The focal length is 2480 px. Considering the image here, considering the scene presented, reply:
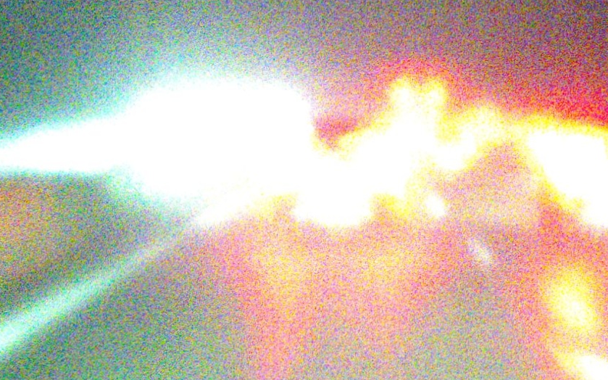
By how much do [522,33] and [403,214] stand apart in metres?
24.7

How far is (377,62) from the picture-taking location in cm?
5406

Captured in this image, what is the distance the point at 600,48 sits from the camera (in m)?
53.9

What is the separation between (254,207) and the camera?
29645 millimetres

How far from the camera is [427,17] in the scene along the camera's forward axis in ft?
177

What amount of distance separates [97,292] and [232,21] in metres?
32.1

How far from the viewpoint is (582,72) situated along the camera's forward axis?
2123 inches

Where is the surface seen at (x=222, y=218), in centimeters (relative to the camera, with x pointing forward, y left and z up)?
(2978, 97, -34)

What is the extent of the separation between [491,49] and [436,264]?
2465 centimetres

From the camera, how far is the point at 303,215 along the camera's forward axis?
29.7 metres

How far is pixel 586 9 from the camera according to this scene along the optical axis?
53.9 m

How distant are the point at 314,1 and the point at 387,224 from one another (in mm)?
24898

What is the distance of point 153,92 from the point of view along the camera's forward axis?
54.1 meters

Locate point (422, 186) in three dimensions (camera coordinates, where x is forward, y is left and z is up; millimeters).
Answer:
(29710, -1419, 39)

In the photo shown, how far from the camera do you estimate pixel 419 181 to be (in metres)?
29.7

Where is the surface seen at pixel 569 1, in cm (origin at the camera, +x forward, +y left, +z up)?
(5381, -579, 406)
